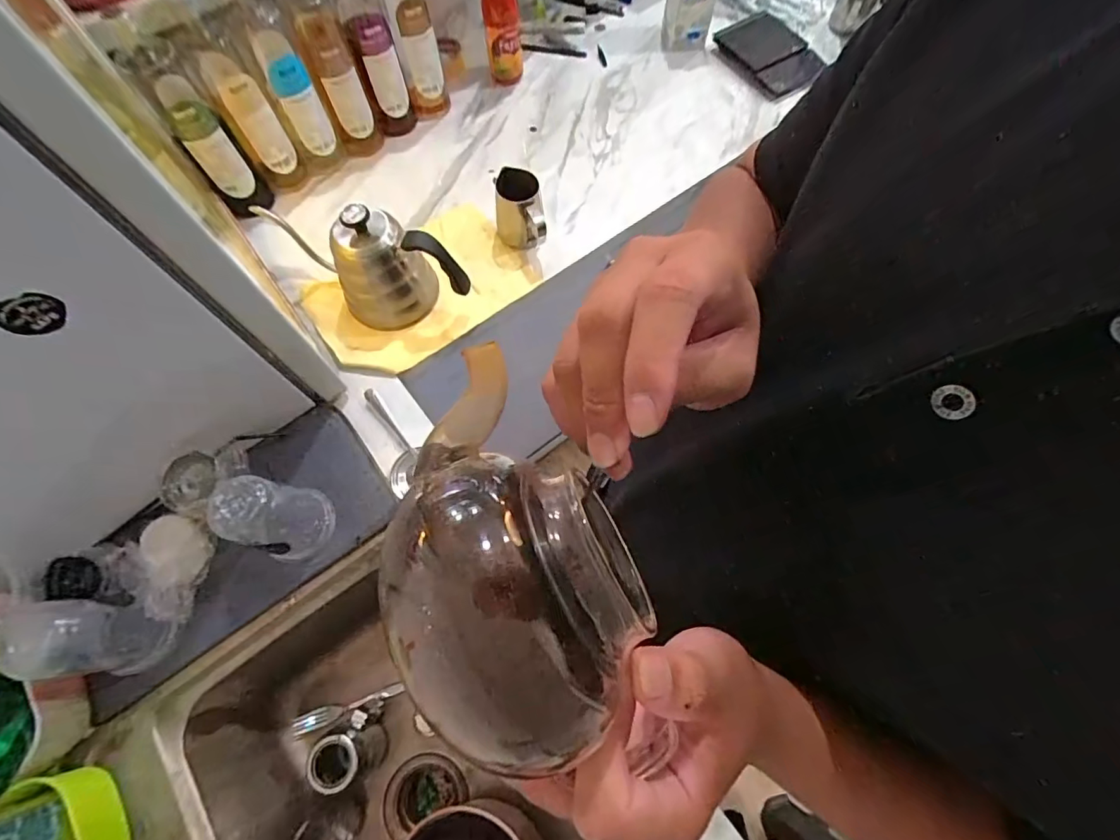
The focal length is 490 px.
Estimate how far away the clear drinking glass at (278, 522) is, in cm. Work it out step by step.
Opposite edges: (207, 500), (335, 530)
Physical size ≈ 14.2 cm
Size in pixels = sqrt((335 - 207)^2 + (530 - 500)^2) = 131 px
Distance from the camera = focal length * physical size / size in pixels = 490 * 14.2 / 131 = 53.1 cm
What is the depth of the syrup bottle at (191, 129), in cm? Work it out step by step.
Opposite edges: (137, 41), (267, 209)
Physical size ≈ 29.0 cm
Size in pixels = sqrt((267 - 137)^2 + (209 - 41)^2) = 212 px
Distance from the camera = focal length * physical size / size in pixels = 490 * 29.0 / 212 = 67.0 cm
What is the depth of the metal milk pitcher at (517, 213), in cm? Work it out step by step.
Opposite edges: (518, 168), (523, 250)
Physical size ≈ 11.8 cm
Size in pixels = sqrt((523 - 518)^2 + (250 - 168)^2) = 82 px
Distance from the camera = focal length * physical size / size in pixels = 490 * 11.8 / 82 = 70.5 cm
